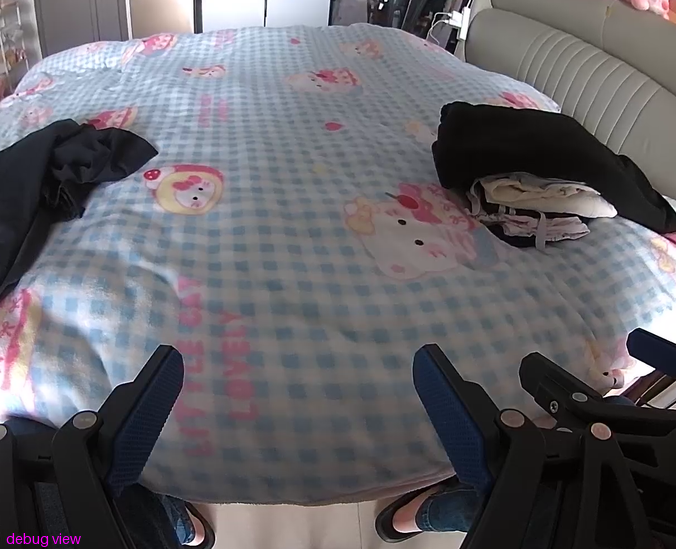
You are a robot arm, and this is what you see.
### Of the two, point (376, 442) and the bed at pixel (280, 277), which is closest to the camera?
point (376, 442)

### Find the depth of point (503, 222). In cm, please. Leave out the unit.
45.6

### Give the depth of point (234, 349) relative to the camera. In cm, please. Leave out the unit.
29.4

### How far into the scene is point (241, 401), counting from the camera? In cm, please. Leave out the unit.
26.5

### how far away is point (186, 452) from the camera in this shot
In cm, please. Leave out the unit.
23.6

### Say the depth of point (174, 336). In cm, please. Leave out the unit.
28.9

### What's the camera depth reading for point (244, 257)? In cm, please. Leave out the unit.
37.1

